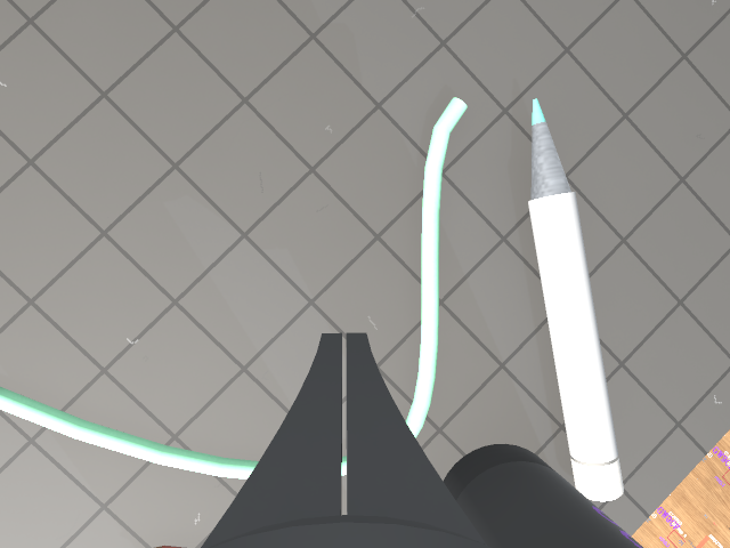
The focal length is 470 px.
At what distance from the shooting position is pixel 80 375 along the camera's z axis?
14.9 centimetres

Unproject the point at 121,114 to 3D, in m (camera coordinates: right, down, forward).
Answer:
(-0.078, -0.051, 0.149)

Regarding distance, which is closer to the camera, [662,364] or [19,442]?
[19,442]

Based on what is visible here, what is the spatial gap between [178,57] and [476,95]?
99 millimetres

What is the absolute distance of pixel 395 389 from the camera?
0.16m

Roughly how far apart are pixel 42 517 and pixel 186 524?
45mm

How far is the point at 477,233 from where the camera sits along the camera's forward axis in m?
0.16

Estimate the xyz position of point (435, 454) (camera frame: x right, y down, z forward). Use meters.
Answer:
(0.024, 0.062, 0.160)

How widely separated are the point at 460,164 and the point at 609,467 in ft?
0.36

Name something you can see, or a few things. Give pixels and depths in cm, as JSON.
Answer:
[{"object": "marker", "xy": [572, 321], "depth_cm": 15.0}]

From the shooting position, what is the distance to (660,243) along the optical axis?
167mm

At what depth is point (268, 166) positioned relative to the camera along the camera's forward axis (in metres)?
0.15

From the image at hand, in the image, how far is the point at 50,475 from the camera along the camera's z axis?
14.9 cm

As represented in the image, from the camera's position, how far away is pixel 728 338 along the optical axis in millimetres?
170

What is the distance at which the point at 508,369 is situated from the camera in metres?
0.16

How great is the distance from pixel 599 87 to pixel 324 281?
11.8cm
